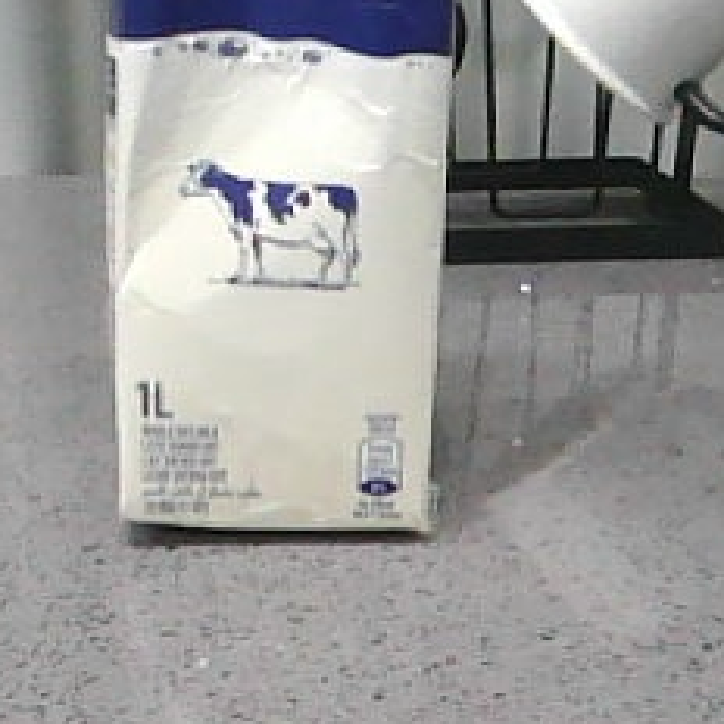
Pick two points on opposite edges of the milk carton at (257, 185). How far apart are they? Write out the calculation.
Real span ≈ 7.2 cm
Opposite edges: (107, 182), (440, 189)
Apparent span = √((440 - 107)² + (189 - 182)²) = 333 px
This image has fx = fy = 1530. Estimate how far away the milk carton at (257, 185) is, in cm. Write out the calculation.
Depth = focal length · real span / apparent span = 1530 · 7.2 / 333 = 33.1 cm
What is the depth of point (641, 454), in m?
0.42
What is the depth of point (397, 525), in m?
0.36
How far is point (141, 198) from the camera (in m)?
0.33
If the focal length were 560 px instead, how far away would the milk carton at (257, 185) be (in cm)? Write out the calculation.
Depth = focal length · real span / apparent span = 560 · 7.2 / 333 = 12.1 cm
